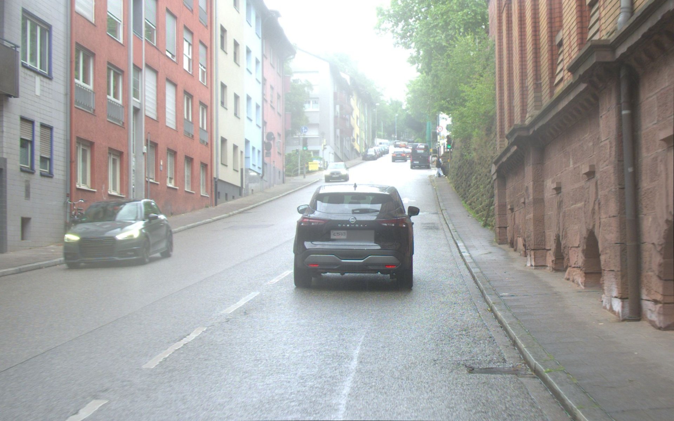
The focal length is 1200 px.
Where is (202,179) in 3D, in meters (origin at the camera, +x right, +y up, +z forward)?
(-5.80, 1.15, 52.55)

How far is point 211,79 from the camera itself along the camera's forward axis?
178 feet

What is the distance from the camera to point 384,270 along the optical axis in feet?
56.8

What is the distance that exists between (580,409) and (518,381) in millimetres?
1604

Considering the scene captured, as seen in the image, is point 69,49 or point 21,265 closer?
point 21,265

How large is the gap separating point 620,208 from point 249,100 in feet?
172

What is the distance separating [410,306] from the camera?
1595 centimetres

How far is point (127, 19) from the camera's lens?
131 feet

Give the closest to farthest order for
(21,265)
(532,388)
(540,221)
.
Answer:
1. (532,388)
2. (540,221)
3. (21,265)

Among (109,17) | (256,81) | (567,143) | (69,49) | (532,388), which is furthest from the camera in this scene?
(256,81)

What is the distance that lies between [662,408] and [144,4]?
36834 millimetres

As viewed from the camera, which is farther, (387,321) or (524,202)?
(524,202)

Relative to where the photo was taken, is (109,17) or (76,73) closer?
(76,73)

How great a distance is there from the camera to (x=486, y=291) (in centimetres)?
1858

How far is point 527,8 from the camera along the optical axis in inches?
995

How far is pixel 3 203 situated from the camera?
28646mm

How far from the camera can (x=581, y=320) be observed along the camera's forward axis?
13.2m

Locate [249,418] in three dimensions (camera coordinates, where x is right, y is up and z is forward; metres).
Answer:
(-0.57, -1.42, 8.09)

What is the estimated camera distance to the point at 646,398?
8.32 metres

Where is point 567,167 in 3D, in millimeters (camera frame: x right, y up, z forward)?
(3747, 612, 19368)

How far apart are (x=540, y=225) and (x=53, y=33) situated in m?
16.5

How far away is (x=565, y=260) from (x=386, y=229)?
12.9 ft

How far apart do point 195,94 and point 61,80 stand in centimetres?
1917
